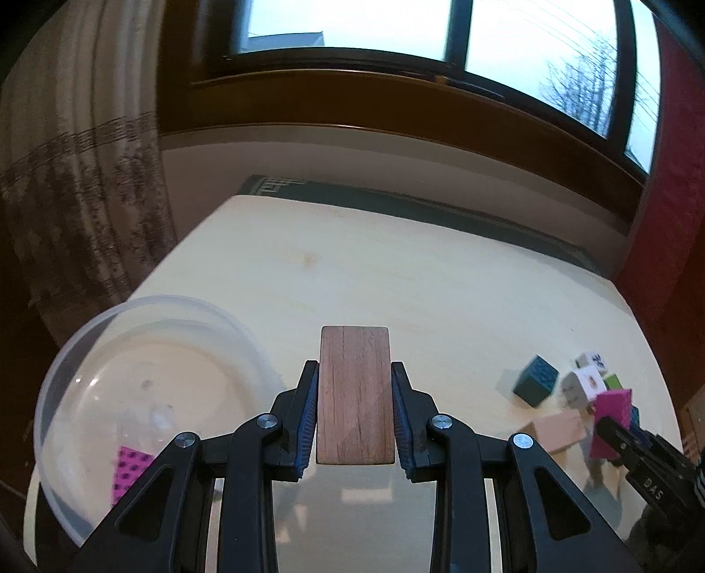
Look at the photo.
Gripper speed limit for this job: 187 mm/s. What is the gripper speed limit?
The gripper speed limit is 187 mm/s.

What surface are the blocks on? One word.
Table

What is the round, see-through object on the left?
A clear plastic bowl

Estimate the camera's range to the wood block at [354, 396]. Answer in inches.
4.0

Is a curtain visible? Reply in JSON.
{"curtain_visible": true}

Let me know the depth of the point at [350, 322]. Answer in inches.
9.6

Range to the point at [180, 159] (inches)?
19.8

